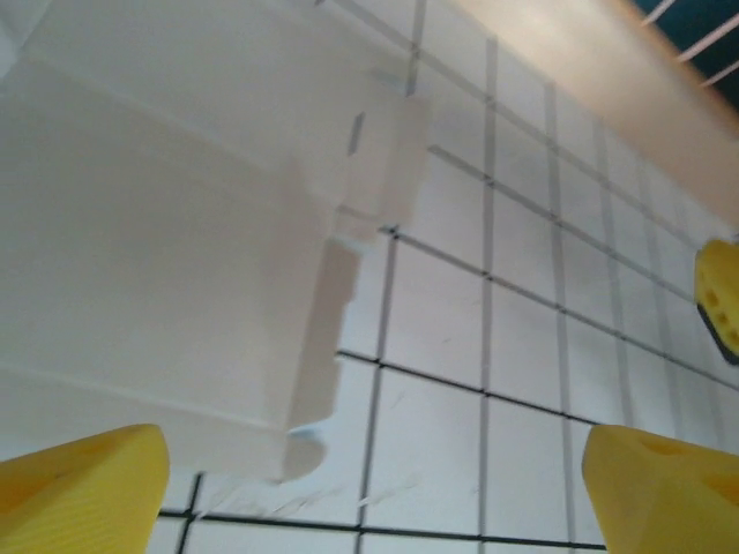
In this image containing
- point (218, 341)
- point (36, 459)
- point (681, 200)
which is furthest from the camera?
point (681, 200)

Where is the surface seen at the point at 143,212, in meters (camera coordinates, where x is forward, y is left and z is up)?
(0.250, 0.123, 0.037)

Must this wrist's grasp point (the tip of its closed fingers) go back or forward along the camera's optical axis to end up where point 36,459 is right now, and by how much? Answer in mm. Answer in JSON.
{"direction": "back", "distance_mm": 20}

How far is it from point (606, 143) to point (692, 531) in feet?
2.09

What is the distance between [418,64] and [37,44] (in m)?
0.30

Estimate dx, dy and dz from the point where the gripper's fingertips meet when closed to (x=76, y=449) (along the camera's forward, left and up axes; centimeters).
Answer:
(-1.6, 5.1, 0.5)

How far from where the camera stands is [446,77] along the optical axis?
1.447ft

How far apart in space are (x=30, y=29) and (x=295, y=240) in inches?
7.15

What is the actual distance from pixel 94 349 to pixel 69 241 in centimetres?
5.5

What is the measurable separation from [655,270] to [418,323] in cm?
40.5

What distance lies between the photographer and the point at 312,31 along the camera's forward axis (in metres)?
0.36

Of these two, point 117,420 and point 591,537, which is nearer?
point 117,420

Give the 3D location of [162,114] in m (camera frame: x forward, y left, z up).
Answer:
(0.271, 0.123, 0.099)

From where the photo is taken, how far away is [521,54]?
528 mm

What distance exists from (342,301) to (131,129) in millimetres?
162

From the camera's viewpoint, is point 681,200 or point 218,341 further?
point 681,200

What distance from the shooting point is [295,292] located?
28.8cm

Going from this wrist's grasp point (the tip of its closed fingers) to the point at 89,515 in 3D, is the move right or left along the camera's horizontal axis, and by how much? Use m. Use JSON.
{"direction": "left", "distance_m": 0.044}

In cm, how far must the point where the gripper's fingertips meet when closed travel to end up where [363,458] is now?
20.2

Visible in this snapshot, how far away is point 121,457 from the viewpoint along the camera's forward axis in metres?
0.08

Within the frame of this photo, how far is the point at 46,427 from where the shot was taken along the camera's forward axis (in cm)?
20.1

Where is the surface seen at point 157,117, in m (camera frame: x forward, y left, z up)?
(0.270, 0.125, 0.097)

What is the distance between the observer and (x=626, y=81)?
1.780 feet

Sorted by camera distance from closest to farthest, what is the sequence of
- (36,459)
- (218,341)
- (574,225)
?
1. (36,459)
2. (218,341)
3. (574,225)

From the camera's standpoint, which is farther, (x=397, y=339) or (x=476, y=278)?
(x=476, y=278)

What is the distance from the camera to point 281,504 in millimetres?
247

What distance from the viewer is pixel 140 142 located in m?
0.26
